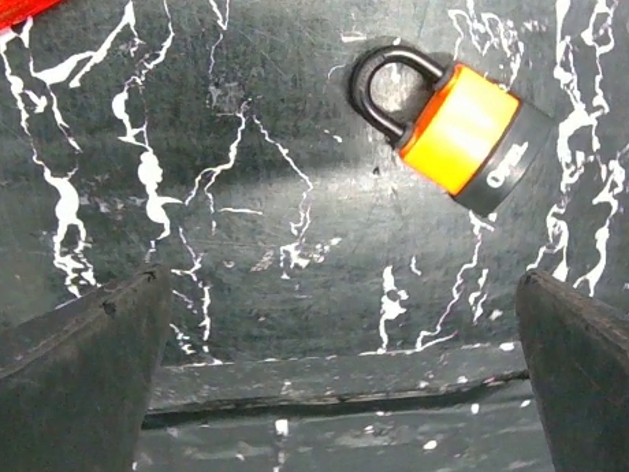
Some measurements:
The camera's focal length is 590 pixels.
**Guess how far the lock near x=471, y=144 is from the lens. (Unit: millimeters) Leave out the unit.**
214

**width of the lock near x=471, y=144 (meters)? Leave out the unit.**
0.040

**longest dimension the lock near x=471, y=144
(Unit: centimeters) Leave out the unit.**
7.2

